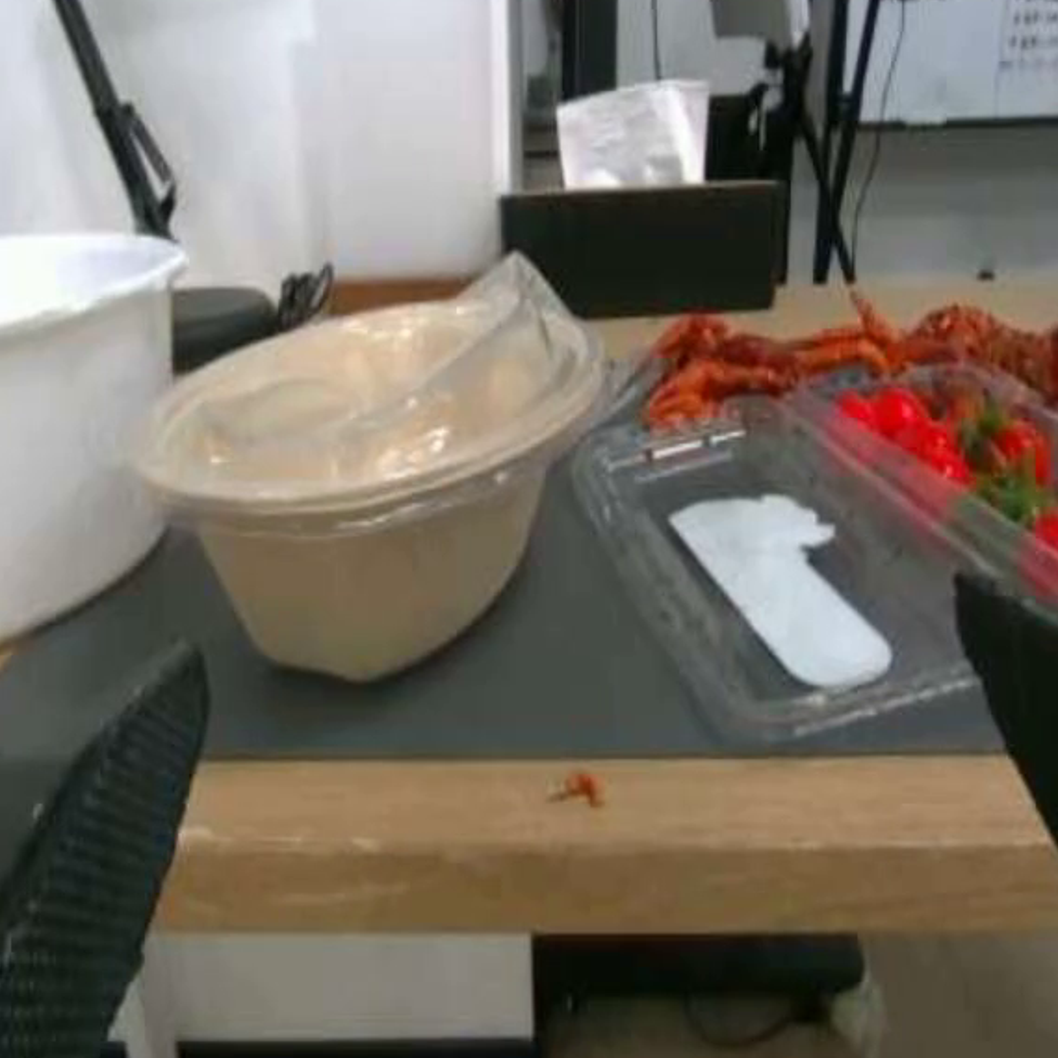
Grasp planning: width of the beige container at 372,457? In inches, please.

It measures about 6.0 in.

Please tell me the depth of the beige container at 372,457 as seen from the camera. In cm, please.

Somewhere near 25.6 cm.

